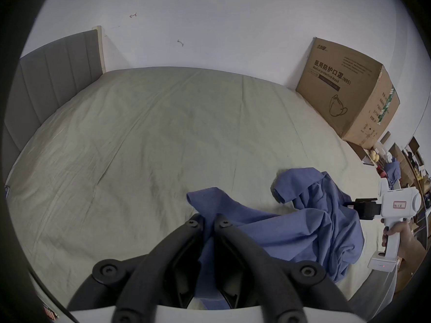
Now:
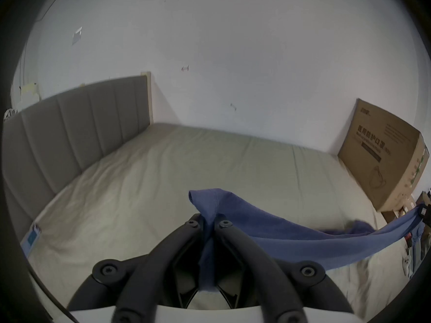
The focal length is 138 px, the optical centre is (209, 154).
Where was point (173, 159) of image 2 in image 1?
[119, 89]
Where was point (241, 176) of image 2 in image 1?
[183, 91]
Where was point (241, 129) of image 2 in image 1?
[191, 63]
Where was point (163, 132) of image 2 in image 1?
[114, 76]
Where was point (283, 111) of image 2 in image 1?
[232, 43]
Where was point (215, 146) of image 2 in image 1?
[162, 76]
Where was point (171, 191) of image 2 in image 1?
[114, 109]
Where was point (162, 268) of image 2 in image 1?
on the gripper
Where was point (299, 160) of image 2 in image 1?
[249, 84]
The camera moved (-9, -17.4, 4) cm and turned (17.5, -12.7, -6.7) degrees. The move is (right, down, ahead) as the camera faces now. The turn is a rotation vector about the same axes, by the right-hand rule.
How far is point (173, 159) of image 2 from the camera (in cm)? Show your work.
Match in image 1: (119, 89)
Lens distortion: too large to triangulate
Estimated depth ≈ 59.1 cm
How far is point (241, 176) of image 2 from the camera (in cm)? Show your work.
Match in image 1: (183, 91)
Lens distortion: too large to triangulate
Estimated depth ≈ 53.0 cm
